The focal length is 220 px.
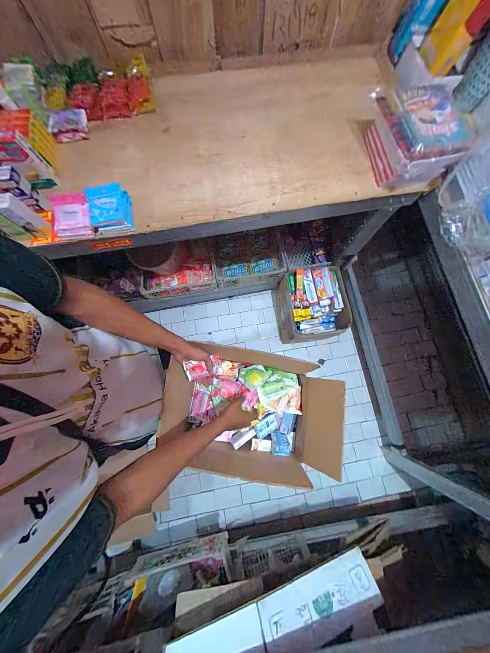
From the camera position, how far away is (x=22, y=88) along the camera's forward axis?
2.102 ft

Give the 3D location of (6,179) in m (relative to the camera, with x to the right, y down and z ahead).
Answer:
(-0.605, -0.372, 0.559)

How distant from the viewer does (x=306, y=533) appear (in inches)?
39.37

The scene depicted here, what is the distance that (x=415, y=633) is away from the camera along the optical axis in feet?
1.730

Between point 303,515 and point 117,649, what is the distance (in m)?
0.897

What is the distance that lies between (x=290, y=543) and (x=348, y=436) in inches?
23.69

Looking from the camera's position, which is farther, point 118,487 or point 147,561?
point 147,561

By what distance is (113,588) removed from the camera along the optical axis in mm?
848

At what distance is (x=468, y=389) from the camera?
1154 millimetres

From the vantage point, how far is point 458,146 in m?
0.606

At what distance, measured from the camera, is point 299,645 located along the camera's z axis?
54.9 centimetres

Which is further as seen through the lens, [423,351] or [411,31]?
[423,351]

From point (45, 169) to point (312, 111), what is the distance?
2.867 ft

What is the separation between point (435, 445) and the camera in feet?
3.848

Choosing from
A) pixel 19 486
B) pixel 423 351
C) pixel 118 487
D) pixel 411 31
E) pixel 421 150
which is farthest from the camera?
pixel 423 351

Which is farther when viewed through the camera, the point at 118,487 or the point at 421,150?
the point at 421,150

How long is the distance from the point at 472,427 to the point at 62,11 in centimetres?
226.0

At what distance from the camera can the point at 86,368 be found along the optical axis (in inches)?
13.40

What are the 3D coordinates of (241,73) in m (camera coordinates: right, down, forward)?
(-0.011, -0.872, 0.762)

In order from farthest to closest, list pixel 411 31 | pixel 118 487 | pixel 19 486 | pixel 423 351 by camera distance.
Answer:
pixel 423 351 > pixel 411 31 > pixel 118 487 > pixel 19 486

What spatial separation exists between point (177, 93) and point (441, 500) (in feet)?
6.923

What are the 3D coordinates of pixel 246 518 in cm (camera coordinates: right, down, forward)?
(0.9, 101.3, 116.8)

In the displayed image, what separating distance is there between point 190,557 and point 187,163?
4.665 ft
